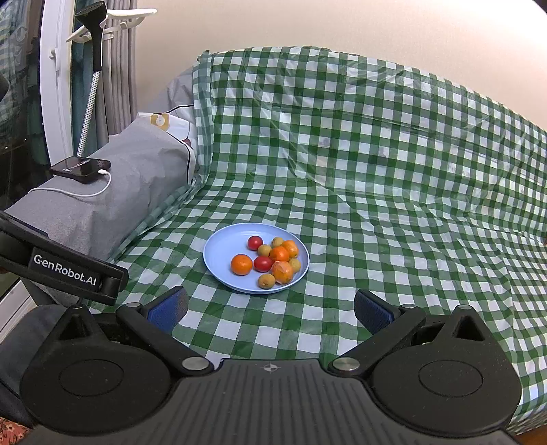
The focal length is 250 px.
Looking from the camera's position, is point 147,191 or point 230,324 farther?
point 147,191

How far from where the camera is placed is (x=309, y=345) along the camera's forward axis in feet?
1.100

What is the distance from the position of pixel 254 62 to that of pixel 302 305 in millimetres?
691

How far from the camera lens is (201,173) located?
698mm

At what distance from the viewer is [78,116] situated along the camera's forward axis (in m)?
0.727

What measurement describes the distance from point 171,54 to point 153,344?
1.139 m

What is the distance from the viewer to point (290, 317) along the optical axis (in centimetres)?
37.8

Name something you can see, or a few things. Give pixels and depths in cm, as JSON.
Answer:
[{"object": "grey-covered armrest", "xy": [113, 192], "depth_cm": 41.6}, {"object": "light blue plate", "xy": [222, 246], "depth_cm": 49.8}, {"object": "checked cloth", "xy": [393, 171], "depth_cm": 69.7}, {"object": "black phone", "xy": [80, 168], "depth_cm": 38.4}]

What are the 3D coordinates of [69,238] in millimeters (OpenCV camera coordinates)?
(-326, 15, 318)

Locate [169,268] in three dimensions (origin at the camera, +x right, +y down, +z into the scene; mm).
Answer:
(-186, 71, 435)

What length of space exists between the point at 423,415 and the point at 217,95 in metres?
0.821

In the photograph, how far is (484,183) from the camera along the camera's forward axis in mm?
620

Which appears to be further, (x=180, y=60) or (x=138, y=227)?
(x=180, y=60)

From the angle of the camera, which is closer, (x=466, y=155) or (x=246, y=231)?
(x=246, y=231)

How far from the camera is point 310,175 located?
0.734 m

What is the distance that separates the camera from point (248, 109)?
2.298ft

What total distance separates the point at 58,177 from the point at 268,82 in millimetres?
612

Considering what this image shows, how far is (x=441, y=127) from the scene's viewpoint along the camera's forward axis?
24.07 inches
